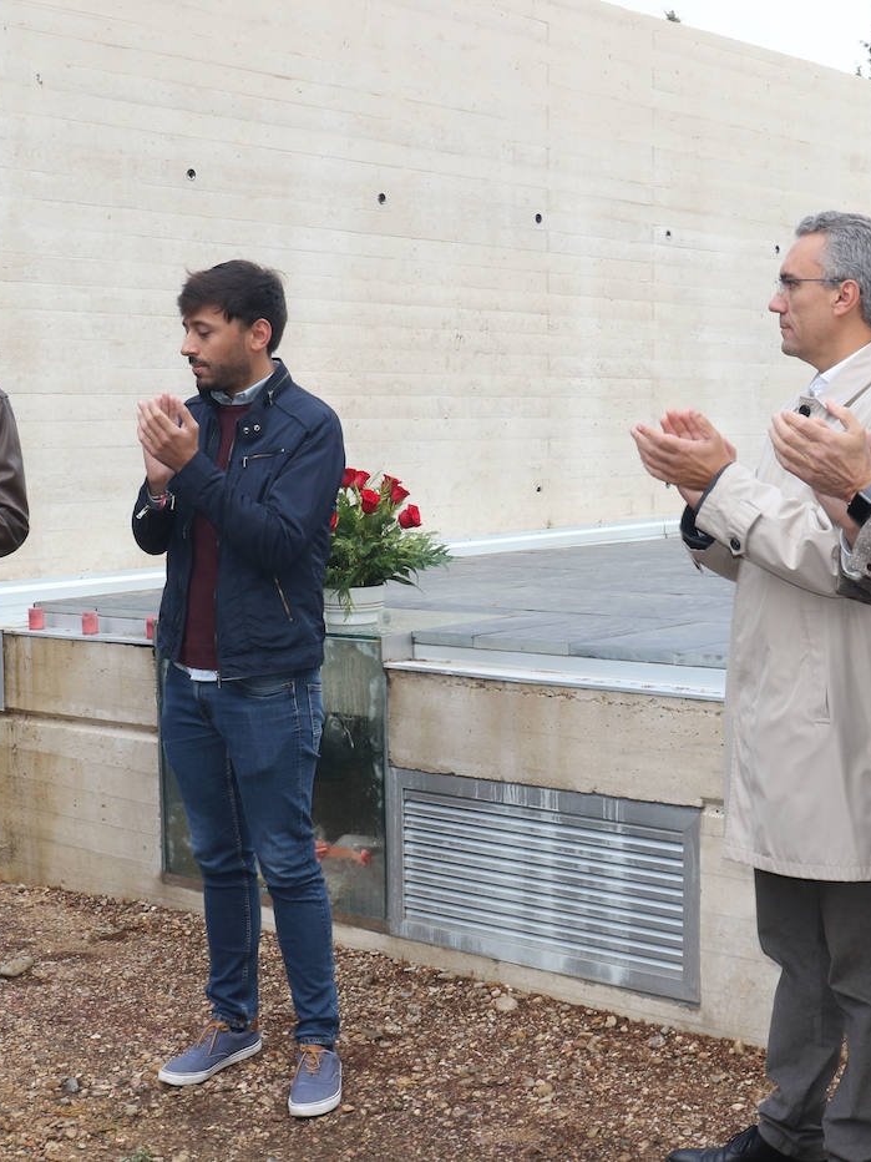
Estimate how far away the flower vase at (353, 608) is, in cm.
466.8
